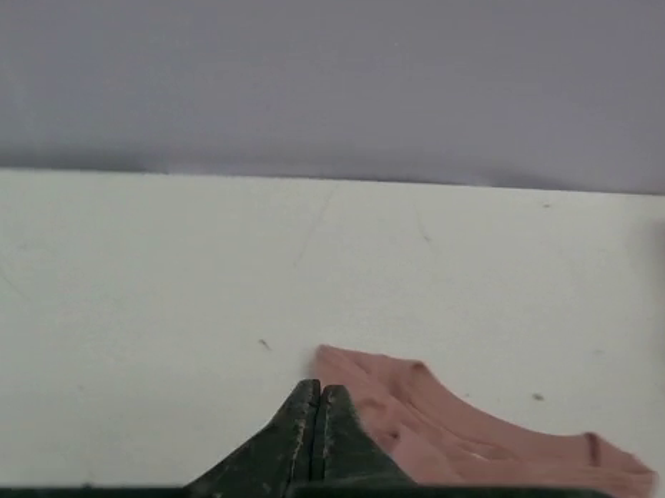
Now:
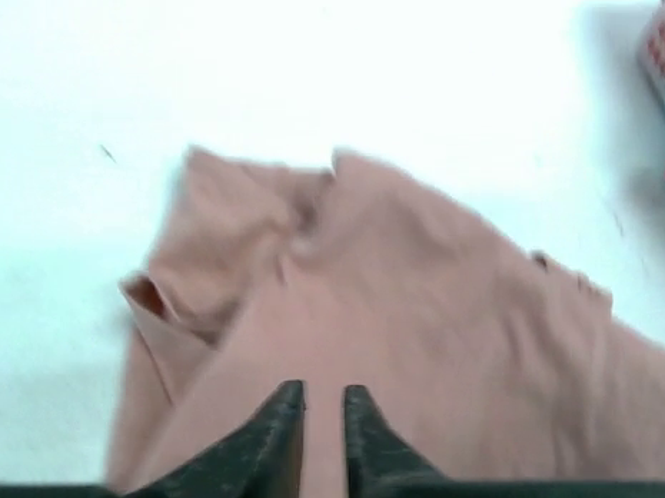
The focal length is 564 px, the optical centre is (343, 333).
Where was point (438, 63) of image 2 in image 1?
[515, 276]
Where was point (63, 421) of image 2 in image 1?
out of view
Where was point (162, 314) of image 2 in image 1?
hidden
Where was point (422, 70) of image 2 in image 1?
[501, 282]
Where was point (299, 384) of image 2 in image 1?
moved
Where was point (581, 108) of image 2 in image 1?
[642, 308]
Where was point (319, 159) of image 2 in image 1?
[414, 352]
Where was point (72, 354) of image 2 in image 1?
hidden
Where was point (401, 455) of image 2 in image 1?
on the gripper
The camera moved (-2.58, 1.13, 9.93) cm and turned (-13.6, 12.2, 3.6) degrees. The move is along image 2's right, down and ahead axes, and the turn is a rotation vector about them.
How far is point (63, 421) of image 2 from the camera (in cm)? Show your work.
Same point in image 1: out of view, so can't triangulate
Depth ≈ 23.1 cm
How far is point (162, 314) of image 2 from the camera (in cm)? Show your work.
Same point in image 1: hidden, so can't triangulate
Depth ≈ 25.2 cm
